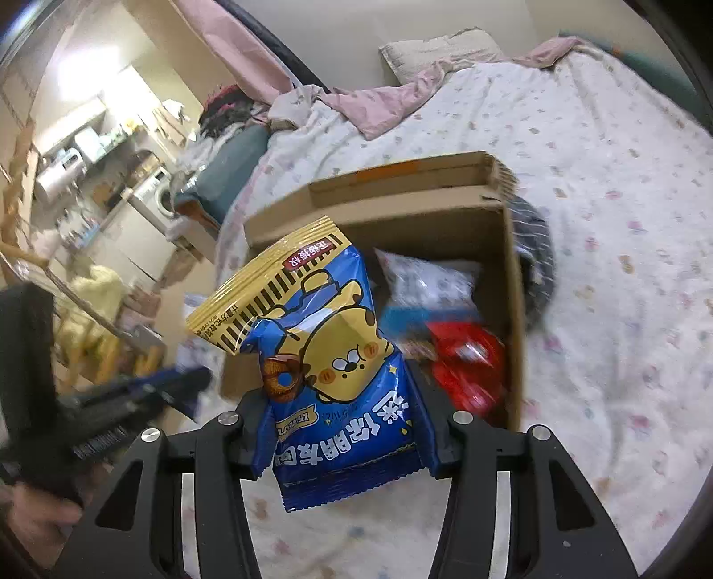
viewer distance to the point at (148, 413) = 109 millimeters
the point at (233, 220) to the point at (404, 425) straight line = 535 millimeters
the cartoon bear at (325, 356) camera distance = 99 millimeters
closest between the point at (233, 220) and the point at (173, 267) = the point at (233, 220)
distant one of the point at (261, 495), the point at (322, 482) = the point at (261, 495)
